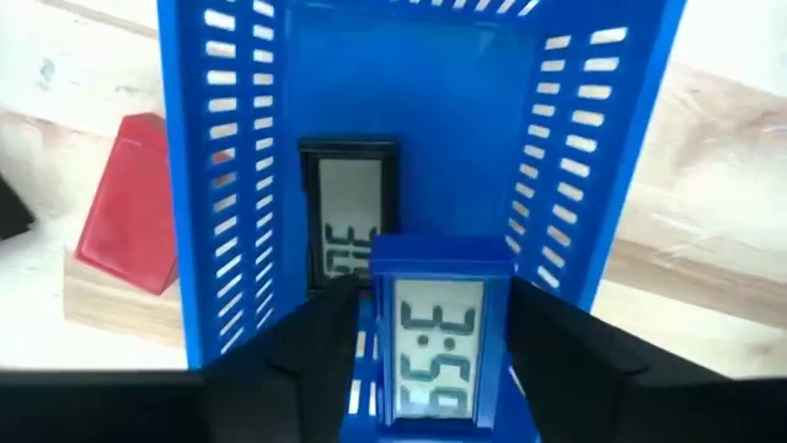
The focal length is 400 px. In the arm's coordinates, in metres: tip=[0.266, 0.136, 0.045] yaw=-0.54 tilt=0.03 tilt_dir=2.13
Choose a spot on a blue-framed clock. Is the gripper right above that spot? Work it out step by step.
Blue-framed clock: at (439, 345)
Going straight down, the gripper lands at: (433, 291)
Error right in the picture ≈ 0.001 m
Error up in the picture ≈ -0.005 m
Picture right, in the arm's axes = (cos(yaw), sin(yaw)) = (cos(-0.54), sin(-0.54)) = (0.858, -0.514)
Picture up, in the arm's axes = (-sin(yaw), cos(yaw)) = (0.514, 0.858)
Move = error right × picture right + error up × picture up = 0.001 × (0.858, -0.514) + (-0.005) × (0.514, 0.858) = (-0.002, -0.005) m
Target = tip + move = (0.266, 0.136) + (-0.002, -0.005) = (0.264, 0.131) m
Length of the move = √((-0.002)² + (-0.005)²) = 0.005 m
Lined up (within 0.02 m)? 0.005 < 0.02, so yes
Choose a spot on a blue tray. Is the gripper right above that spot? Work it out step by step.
Blue tray: at (406, 74)
Going straight down, the gripper lands at: (433, 291)
Error right in the picture ≈ -0.008 m
Error up in the picture ≈ 0.056 m
Picture right, in the arm's axes = (cos(yaw), sin(yaw)) = (cos(-0.54), sin(-0.54)) = (0.858, -0.514)
Picture up, in the arm's axes = (-sin(yaw), cos(yaw)) = (0.514, 0.858)
Move = error right × picture right + error up × picture up = -0.008 × (0.858, -0.514) + 0.056 × (0.514, 0.858) = (0.022, 0.052) m
Target = tip + move = (0.266, 0.136) + (0.022, 0.052) = (0.288, 0.188) m
Length of the move = √(0.022² + 0.052²) = 0.056 m
Lined up (within 0.02 m)? 0.056 ≥ 0.02, so no
